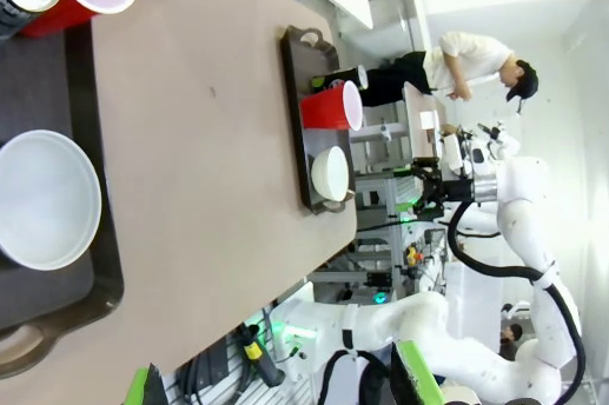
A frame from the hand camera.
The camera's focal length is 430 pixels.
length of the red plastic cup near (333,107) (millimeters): 129
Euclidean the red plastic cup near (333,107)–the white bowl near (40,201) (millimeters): 596
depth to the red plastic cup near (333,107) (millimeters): 802
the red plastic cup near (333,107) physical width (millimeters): 79
